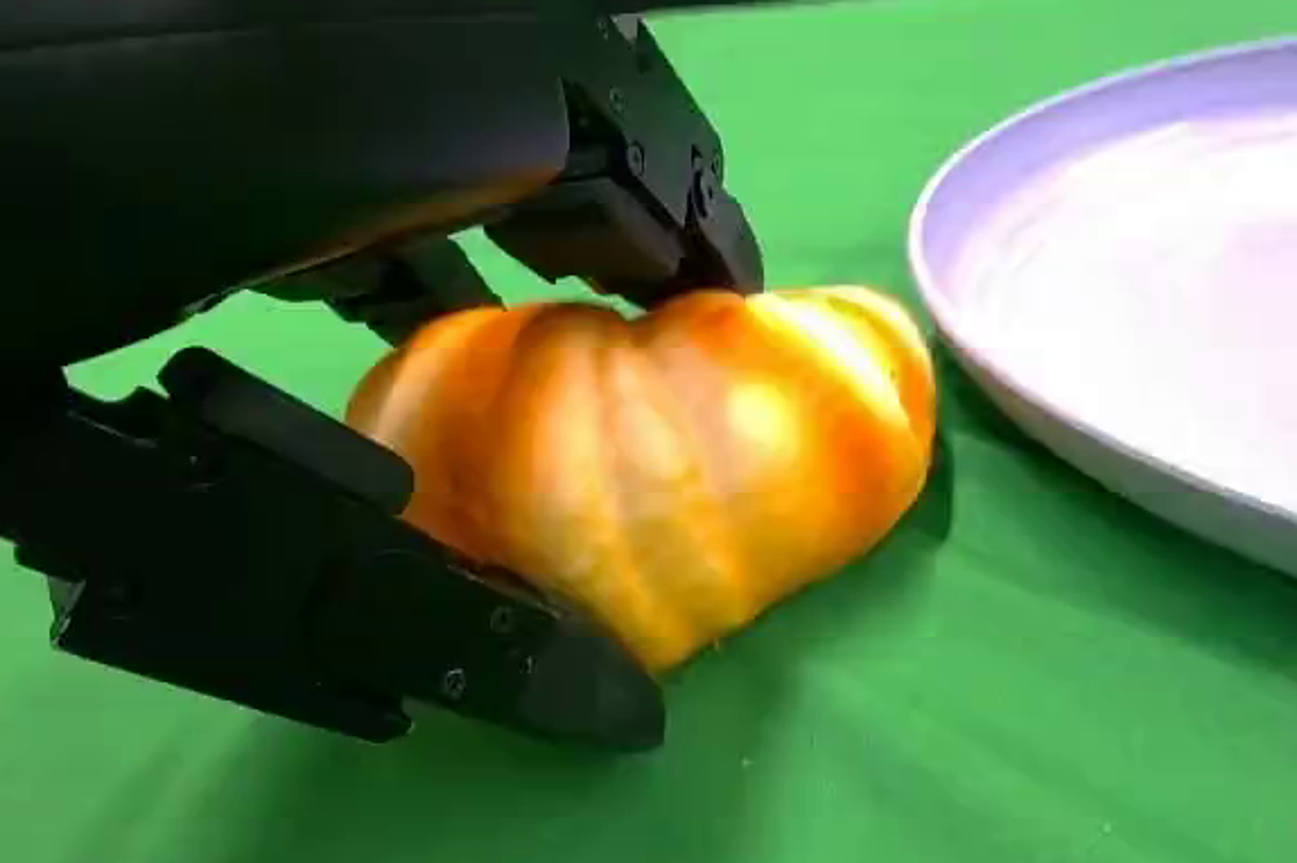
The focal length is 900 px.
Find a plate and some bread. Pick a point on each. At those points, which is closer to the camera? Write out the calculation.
Plate: pixel (1139, 283), depth ≈ 19.0 cm
Bread: pixel (674, 452), depth ≈ 12.4 cm
Comparison: 12.4 < 19.0
Closer: bread
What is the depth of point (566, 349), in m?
0.130
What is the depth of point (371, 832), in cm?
12.8
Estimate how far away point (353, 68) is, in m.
0.068
